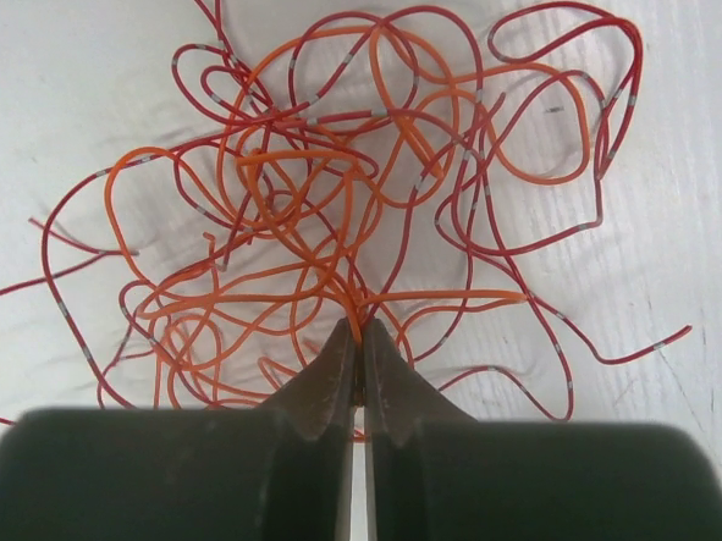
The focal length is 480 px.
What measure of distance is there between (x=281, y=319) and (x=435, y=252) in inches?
2.40

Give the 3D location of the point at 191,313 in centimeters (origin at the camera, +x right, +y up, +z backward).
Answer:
(-6.5, -1.6, -18.1)

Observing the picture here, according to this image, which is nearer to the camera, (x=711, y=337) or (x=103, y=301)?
(x=711, y=337)

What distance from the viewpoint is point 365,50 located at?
138mm

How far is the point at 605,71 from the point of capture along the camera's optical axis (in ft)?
0.45

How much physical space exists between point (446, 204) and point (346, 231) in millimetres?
33

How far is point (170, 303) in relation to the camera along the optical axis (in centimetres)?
18.3

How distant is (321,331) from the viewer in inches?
6.80

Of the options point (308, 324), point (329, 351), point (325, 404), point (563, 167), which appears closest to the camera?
point (325, 404)

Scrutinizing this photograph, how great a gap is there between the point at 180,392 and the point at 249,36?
5.62 inches

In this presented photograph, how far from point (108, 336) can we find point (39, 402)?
0.210ft

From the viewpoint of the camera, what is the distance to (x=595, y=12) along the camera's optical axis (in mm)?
133

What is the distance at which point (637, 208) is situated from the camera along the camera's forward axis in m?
0.15

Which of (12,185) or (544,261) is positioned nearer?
(544,261)

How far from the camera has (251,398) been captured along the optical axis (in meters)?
0.20

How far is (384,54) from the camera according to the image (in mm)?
136

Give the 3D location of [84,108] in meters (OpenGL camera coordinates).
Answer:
(-0.099, 0.058, -0.169)

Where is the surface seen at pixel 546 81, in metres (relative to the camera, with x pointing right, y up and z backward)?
(0.055, 0.057, -0.141)

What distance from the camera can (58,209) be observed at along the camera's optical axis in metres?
0.18

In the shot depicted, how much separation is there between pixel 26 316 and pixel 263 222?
0.434ft

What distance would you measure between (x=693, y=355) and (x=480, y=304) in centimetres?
8.2

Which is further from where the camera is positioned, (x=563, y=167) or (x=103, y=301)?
(x=103, y=301)

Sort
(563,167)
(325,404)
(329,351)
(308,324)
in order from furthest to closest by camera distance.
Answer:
1. (308,324)
2. (563,167)
3. (329,351)
4. (325,404)
